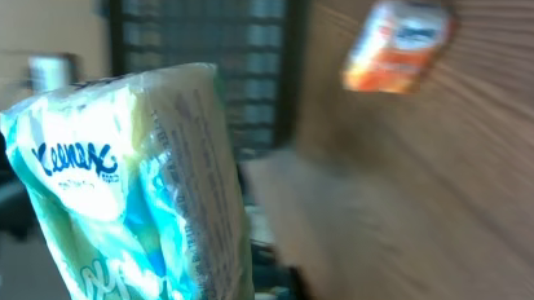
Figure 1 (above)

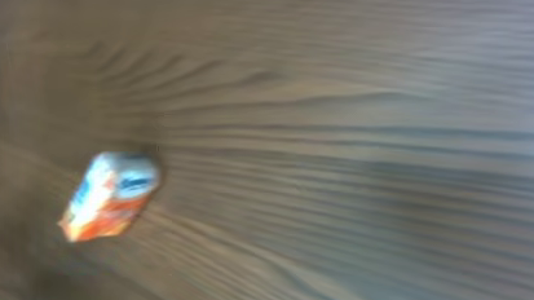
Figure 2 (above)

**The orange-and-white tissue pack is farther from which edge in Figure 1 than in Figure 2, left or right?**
left

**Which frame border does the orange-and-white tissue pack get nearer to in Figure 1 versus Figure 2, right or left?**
right

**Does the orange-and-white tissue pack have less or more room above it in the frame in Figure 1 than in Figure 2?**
less

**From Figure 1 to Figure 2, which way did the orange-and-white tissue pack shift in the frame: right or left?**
left

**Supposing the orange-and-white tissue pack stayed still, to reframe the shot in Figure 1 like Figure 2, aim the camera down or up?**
up

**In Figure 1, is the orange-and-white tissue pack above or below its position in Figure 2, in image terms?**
above

